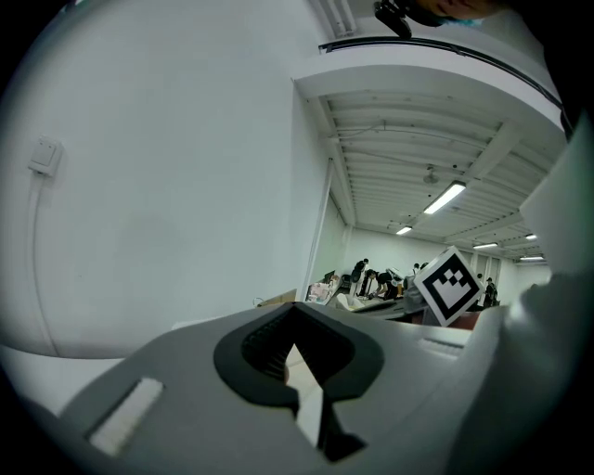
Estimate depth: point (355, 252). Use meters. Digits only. 5.427
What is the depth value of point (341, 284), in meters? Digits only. 5.650
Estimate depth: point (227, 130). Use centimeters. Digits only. 49.3
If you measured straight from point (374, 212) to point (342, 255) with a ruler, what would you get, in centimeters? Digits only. 209.0
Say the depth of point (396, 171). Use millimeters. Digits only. 1841
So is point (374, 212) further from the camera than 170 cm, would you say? Yes.
